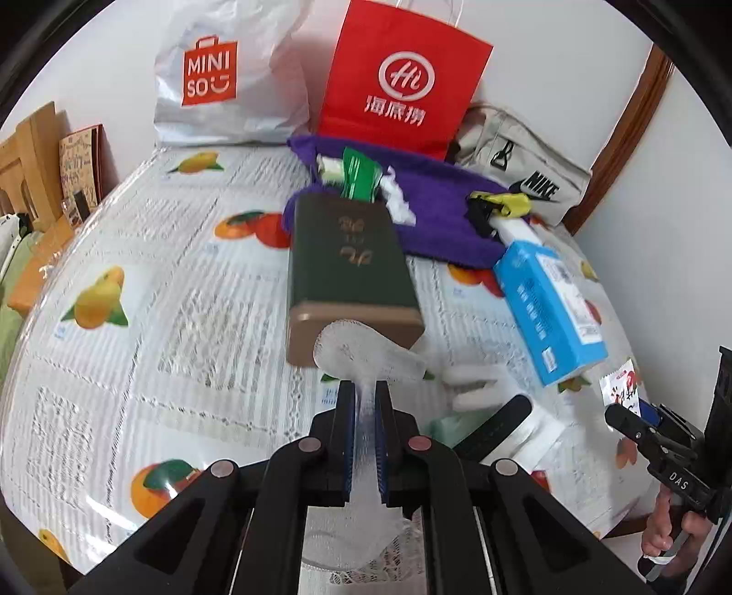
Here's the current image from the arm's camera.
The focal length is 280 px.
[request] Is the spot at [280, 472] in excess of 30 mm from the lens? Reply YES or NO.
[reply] YES
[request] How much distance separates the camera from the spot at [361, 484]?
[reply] 13.2 cm.
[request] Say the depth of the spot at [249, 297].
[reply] 20.9 cm.
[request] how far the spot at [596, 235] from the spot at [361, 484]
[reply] That's roughly 85.7 cm.
